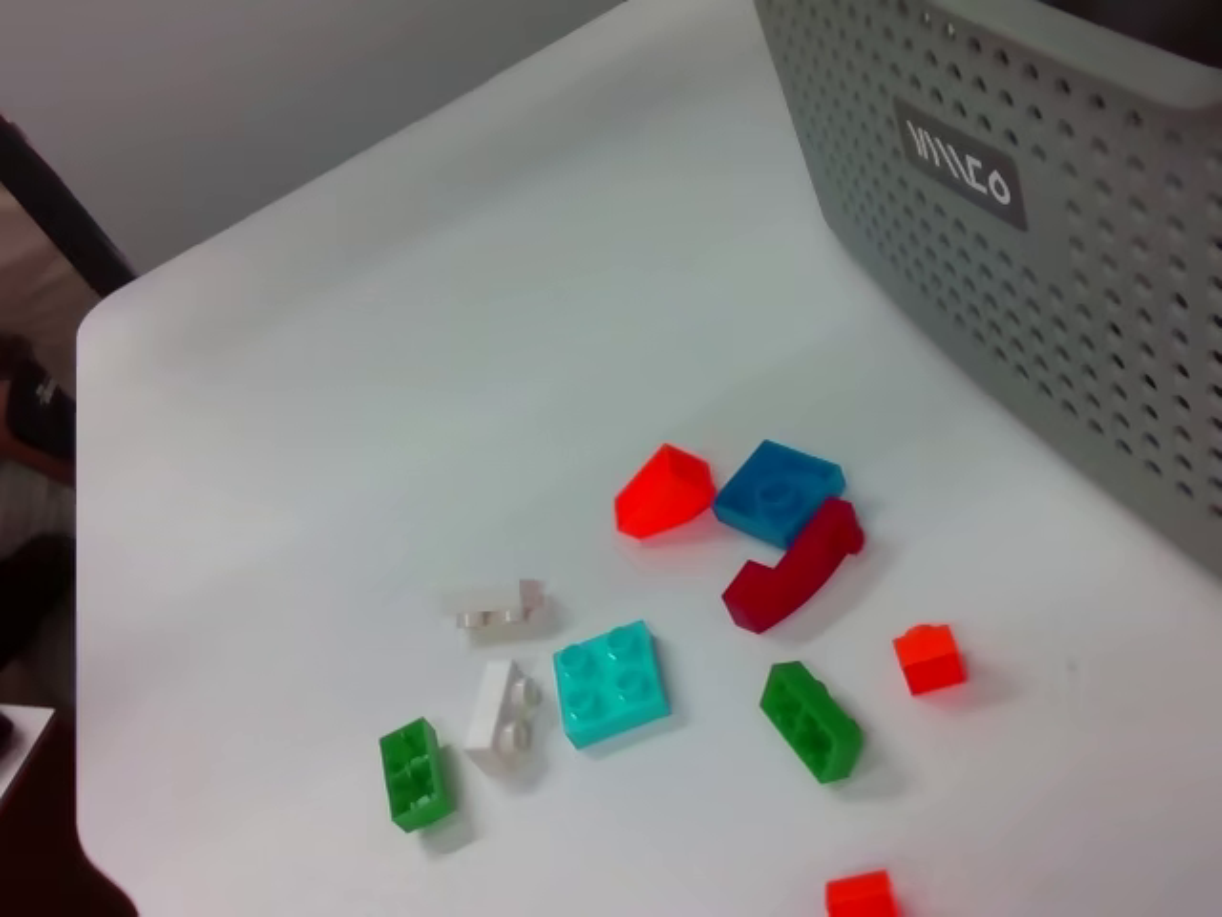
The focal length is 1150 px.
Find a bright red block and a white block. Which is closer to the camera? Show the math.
Bright red block: at (927, 650), depth ≈ 31.7 cm
White block: at (499, 736), depth ≈ 35.3 cm
Compare the depths: 31.7 < 35.3
Closer: bright red block
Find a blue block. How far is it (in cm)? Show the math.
Pixel: (778, 488)
Opposite edges: (746, 532), (811, 457)
Apparent span = sqrt((811 - 746)^2 + (532 - 457)^2) = 99 px
True span ≈ 3.4 cm
Depth = focal length * true span / apparent span = 1150 * 3.4 / 99 = 39.5 cm
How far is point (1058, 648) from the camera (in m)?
0.319
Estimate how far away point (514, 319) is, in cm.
52.6
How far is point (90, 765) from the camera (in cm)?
43.2
